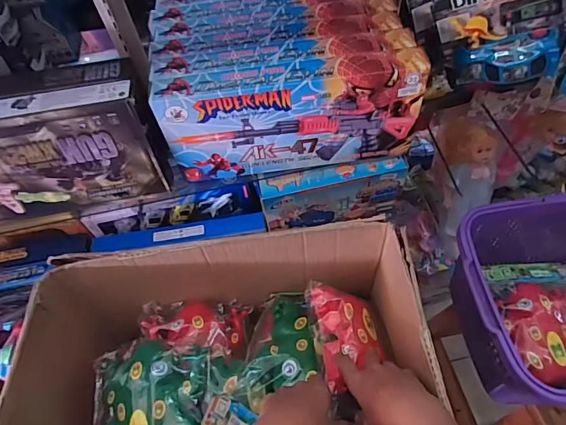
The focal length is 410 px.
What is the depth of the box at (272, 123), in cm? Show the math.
Edge pixels: (153, 113), (428, 76)
Actual size: about 45.8 cm
Size in pixels = sqrt((428 - 153)^2 + (113 - 76)^2) = 277 px
Depth = focal length * actual size / size in pixels = 410 * 45.8 / 277 = 67.8 cm
